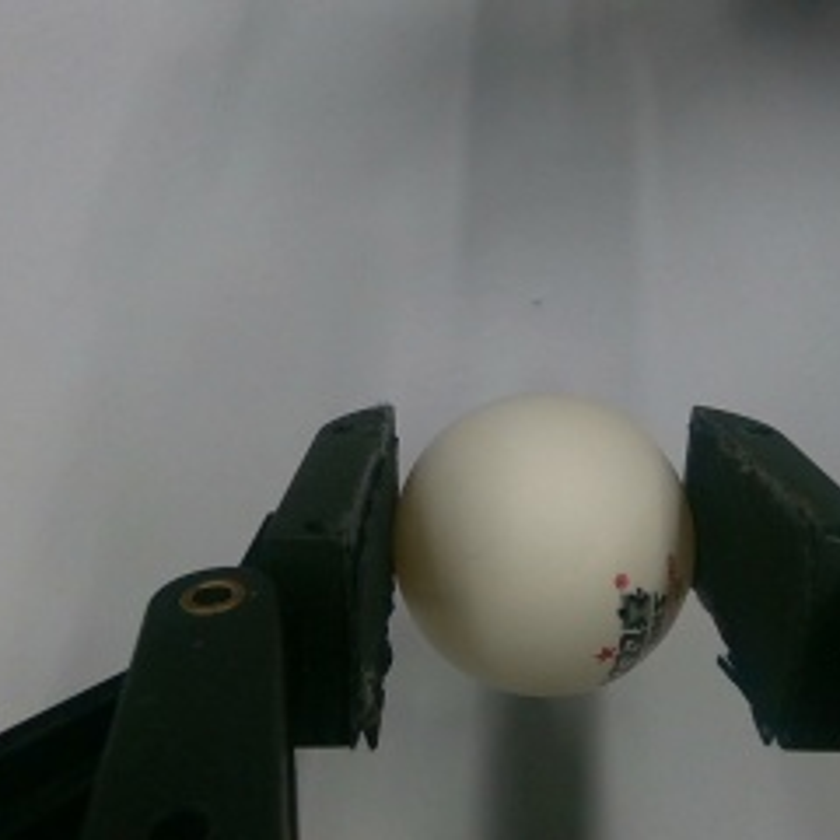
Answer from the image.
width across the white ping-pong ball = 3.3 cm.
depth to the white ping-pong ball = 7.5 cm.
